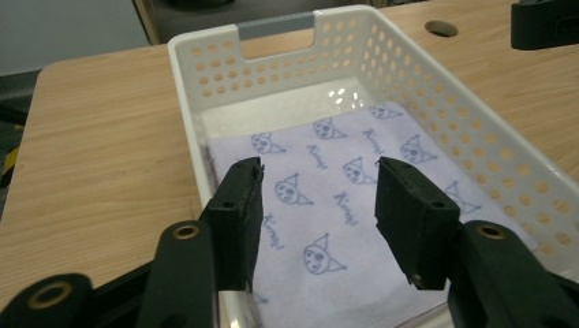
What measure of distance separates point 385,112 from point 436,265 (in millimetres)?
221

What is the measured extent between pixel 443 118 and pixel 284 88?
16.8 centimetres

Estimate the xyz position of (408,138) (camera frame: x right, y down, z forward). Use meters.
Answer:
(0.105, -0.023, 0.261)

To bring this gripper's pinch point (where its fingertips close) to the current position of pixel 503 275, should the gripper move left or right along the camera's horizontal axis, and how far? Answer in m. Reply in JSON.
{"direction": "right", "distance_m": 0.030}

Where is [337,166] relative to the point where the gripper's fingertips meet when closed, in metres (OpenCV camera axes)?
(0.030, -0.006, 0.128)

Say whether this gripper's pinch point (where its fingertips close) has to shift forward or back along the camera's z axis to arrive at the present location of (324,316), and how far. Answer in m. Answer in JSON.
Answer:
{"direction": "forward", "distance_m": 0.064}

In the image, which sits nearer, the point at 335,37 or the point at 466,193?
the point at 466,193

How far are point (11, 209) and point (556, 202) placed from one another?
0.405m

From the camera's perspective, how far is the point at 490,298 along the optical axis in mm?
53

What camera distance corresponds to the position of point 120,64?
0.372 m

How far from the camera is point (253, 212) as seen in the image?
0.086 metres

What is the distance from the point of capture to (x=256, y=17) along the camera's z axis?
156.2 centimetres

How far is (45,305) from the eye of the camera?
5.2 cm

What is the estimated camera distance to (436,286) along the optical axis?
0.253 feet

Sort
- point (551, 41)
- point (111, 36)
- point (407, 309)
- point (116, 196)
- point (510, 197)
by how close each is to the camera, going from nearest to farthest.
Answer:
point (551, 41) < point (407, 309) < point (510, 197) < point (116, 196) < point (111, 36)

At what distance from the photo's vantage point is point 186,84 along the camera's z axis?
0.277 m

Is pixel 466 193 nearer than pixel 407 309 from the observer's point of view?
No

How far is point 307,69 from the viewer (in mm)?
331

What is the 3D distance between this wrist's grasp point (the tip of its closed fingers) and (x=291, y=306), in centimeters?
10.0

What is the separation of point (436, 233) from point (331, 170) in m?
0.166

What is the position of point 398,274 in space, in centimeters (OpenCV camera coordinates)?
(7.1, 7.2, 19.5)

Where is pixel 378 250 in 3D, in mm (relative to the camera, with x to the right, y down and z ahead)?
(61, 59, 203)

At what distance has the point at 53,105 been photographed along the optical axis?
1.064 feet

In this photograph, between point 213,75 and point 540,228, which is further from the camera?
point 213,75

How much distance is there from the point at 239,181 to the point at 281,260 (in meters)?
0.116

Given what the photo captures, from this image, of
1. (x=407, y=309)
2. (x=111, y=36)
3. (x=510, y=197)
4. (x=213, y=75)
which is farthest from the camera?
(x=111, y=36)

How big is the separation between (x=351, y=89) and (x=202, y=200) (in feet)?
0.799
